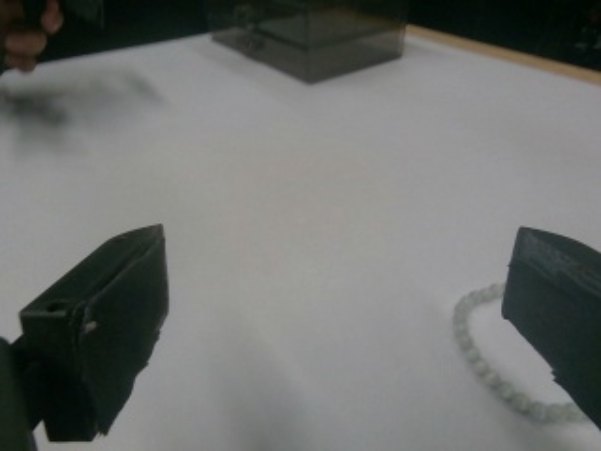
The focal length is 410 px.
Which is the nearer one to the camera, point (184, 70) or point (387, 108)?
point (387, 108)

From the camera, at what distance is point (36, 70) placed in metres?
0.49

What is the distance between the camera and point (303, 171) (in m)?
0.28

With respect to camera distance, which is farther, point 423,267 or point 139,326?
point 423,267

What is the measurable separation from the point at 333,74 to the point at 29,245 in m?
0.31

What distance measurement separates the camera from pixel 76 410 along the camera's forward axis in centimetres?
6.5

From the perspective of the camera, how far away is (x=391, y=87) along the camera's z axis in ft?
1.29

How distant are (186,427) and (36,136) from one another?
12.36 inches

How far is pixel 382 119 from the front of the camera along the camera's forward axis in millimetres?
340

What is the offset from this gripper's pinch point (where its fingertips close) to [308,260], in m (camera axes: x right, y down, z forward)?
(-0.003, 0.010, 0.102)

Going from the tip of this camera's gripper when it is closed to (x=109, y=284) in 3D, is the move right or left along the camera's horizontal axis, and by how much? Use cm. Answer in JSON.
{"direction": "left", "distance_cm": 4.0}

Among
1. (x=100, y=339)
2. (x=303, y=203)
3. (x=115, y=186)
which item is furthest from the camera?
(x=115, y=186)

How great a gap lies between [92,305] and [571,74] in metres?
0.47

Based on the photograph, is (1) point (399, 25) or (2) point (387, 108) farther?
(1) point (399, 25)

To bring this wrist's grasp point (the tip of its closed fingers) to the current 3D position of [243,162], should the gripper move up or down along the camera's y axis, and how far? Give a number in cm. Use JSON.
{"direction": "up", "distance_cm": 5.4}

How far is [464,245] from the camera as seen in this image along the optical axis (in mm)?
217

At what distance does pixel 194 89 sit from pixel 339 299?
31.1 centimetres

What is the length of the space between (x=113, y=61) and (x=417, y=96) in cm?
37.7

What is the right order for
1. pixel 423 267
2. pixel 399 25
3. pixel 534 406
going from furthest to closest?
pixel 399 25
pixel 423 267
pixel 534 406

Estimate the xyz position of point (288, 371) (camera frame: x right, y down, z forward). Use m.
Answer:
(-0.005, 0.059, 0.166)

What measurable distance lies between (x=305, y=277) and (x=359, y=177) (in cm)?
9.8

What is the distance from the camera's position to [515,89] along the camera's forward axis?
37.4 centimetres

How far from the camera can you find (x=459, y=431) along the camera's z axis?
14.4 centimetres

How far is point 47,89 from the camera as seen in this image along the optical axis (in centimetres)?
43.9

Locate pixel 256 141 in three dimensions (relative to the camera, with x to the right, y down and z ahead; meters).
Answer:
(-0.035, -0.066, 0.321)

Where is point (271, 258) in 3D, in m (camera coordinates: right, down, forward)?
(-0.015, 0.017, 0.216)

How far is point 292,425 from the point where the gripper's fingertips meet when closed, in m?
0.07
